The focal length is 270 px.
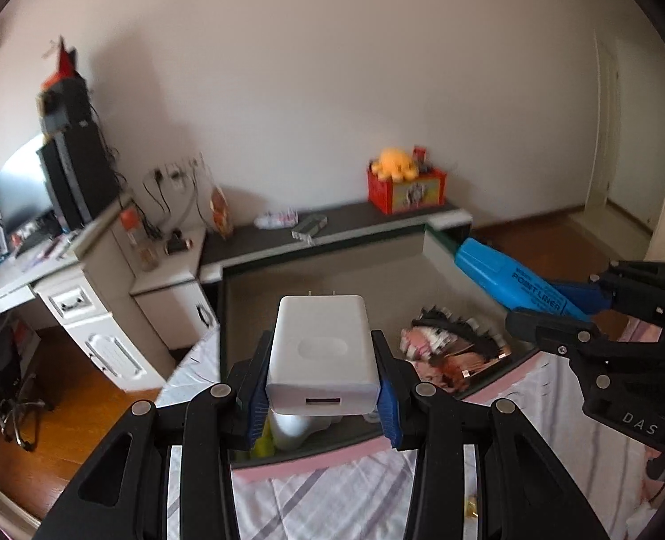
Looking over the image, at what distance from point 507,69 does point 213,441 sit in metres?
1.920

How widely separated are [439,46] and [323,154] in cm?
84.8

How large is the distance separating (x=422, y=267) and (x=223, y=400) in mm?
335

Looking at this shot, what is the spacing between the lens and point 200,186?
104.6 centimetres

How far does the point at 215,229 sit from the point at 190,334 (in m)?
0.487

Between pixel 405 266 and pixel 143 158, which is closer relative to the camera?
pixel 405 266

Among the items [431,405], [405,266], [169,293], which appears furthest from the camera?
[169,293]

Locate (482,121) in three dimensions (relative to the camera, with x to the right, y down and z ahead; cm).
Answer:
(86.0, -83.3, 121.6)

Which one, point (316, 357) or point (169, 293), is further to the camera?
point (169, 293)

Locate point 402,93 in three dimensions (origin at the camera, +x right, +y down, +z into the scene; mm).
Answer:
(334, -814, 1047)

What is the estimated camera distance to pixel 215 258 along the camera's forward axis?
999 mm

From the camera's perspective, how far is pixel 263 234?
1.112 m

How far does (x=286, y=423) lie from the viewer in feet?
0.551

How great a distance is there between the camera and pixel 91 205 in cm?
67.0

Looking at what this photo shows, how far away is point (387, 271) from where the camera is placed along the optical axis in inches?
14.25

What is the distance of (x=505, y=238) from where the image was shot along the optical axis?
166.1 cm

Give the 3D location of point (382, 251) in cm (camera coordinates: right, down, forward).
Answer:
(6.7, -2.4, 36.0)

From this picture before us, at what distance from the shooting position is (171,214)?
1.054 meters

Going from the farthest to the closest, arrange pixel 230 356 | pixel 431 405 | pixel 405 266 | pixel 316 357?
pixel 405 266
pixel 230 356
pixel 316 357
pixel 431 405

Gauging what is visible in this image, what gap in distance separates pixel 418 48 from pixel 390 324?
1315 mm

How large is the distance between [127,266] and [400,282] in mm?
1005

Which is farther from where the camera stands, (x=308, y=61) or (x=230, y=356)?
(x=308, y=61)

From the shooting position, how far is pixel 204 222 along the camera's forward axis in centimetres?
113.5
